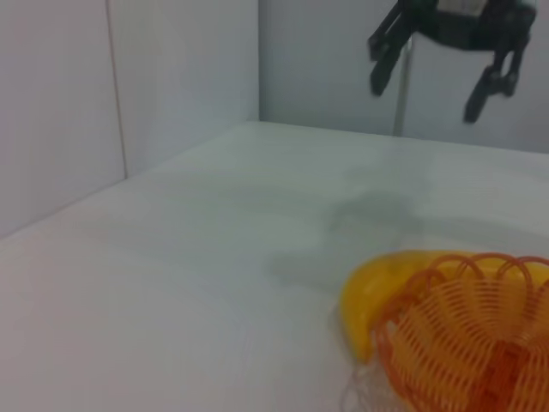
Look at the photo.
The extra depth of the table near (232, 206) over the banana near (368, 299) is 215 mm.
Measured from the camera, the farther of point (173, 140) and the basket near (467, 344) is point (173, 140).
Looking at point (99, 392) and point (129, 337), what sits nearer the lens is point (99, 392).
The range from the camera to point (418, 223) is 521 mm.
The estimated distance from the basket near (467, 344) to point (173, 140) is 497 mm.
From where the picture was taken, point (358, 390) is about 304 mm away.
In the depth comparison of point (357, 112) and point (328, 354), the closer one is point (328, 354).
